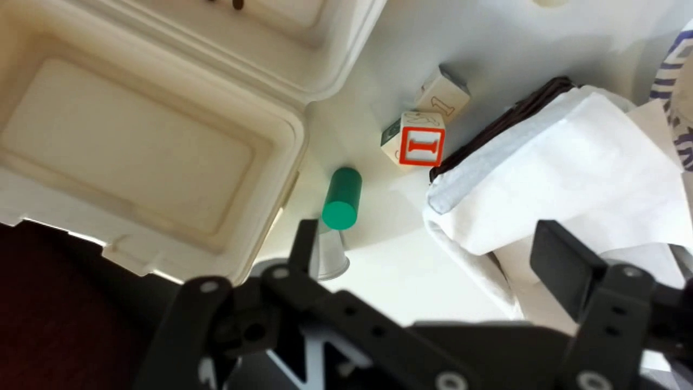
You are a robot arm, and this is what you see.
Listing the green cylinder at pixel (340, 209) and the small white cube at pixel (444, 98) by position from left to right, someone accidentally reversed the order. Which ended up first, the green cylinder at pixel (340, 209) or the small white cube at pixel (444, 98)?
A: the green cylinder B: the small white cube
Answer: B
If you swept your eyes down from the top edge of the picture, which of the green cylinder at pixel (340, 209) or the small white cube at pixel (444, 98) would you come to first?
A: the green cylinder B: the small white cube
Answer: B
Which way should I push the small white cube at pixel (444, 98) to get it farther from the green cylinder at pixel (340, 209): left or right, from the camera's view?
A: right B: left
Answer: A
